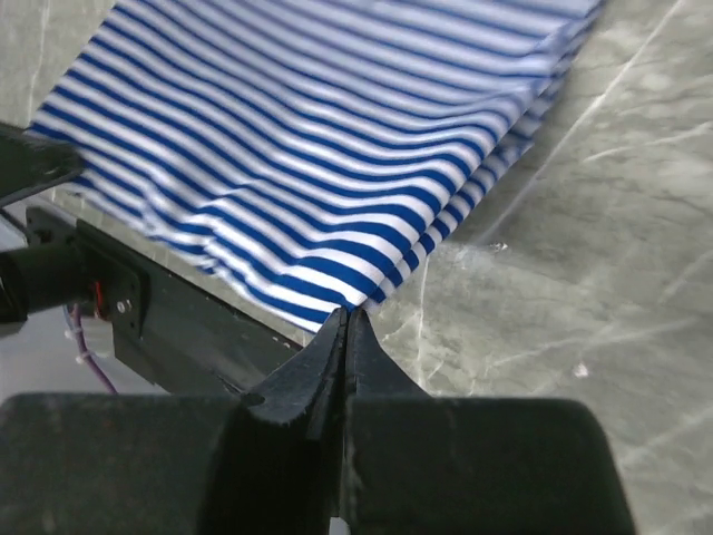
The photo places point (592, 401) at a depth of 8.6 in.
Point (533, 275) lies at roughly 8.6 in from the camera.
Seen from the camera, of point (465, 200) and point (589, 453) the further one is point (465, 200).
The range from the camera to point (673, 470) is 8.1 in.
